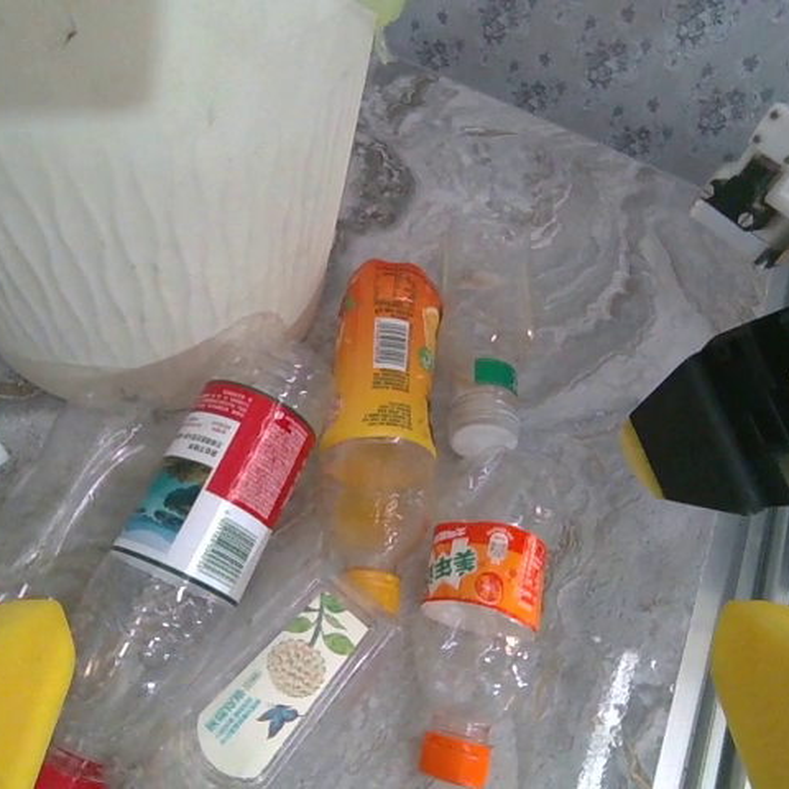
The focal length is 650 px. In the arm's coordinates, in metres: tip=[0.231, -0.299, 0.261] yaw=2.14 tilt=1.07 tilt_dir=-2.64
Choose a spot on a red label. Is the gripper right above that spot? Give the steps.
Red label: pixel (262, 464)
Spot straight below the gripper: (323, 781)
Offset right in the picture ≈ -0.038 m
Offset up in the picture ≈ 0.122 m
Picture right, in the arm's axes = (cos(yaw), sin(yaw)) = (cos(2.14), sin(2.14)) = (-0.539, 0.842)
Picture up, in the arm's axes = (-sin(yaw), cos(yaw)) = (-0.842, -0.539)
Move = offset right × picture right + offset up × picture up = -0.038 × (-0.539, 0.842) + 0.122 × (-0.842, -0.539) = (-0.082, -0.098) m
Goal = tip + move = (0.231, -0.299) + (-0.082, -0.098) = (0.149, -0.397) m
Distance to move = √((-0.082)² + (-0.098)²) = 0.128 m
Lined up (within 0.02 m)? 0.128 ≥ 0.02, so no
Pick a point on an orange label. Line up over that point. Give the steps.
Orange label: pixel (393, 304)
Spot straight below the gripper: (323, 781)
Offset right in the picture ≈ 0.024 m
Offset up in the picture ≈ 0.230 m
Picture right, in the arm's axes = (cos(yaw), sin(yaw)) = (cos(2.14), sin(2.14)) = (-0.539, 0.842)
Picture up, in the arm's axes = (-sin(yaw), cos(yaw)) = (-0.842, -0.539)
Move = offset right × picture right + offset up × picture up = 0.024 × (-0.539, 0.842) + 0.230 × (-0.842, -0.539) = (-0.207, -0.104) m
Goal = tip + move = (0.231, -0.299) + (-0.207, -0.104) = (0.024, -0.403) m
Distance to move = √((-0.207)² + (-0.104)²) = 0.232 m
Lined up before moving (within 0.02 m)? 0.232 ≥ 0.02, so no
